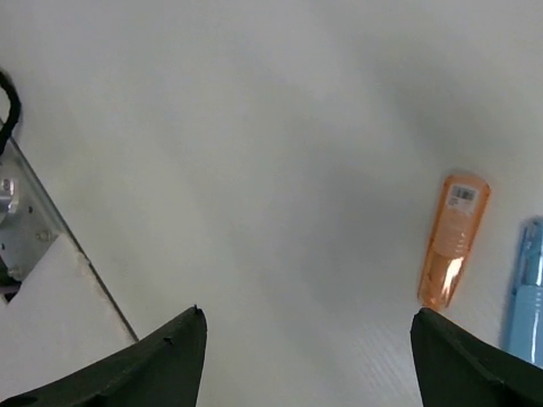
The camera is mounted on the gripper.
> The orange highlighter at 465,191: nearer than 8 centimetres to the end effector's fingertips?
no
